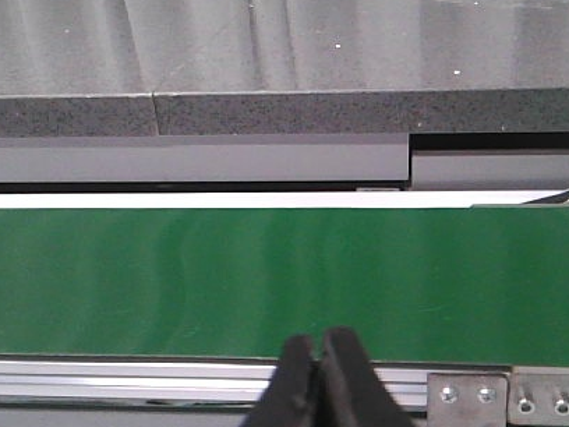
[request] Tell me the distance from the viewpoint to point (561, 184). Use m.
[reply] 0.599 meters, roughly.
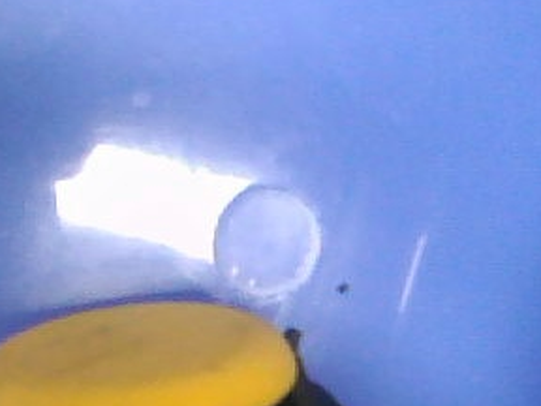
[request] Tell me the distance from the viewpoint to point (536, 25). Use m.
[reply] 0.143 meters, roughly.
